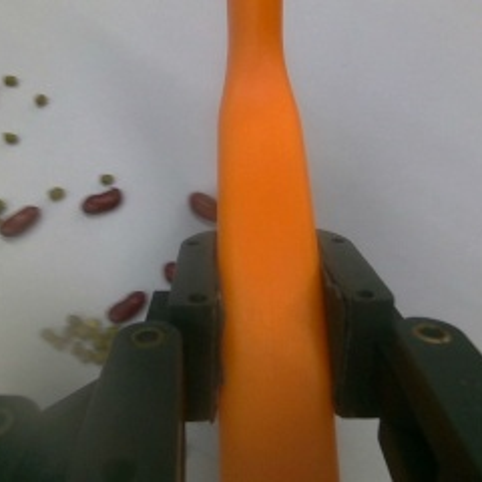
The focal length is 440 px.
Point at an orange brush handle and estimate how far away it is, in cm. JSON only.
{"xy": [278, 428], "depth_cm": 7.4}
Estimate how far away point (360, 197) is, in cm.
18.0
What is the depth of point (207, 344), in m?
0.076
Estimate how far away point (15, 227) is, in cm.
16.0
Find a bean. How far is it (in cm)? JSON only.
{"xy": [15, 225], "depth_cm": 16.0}
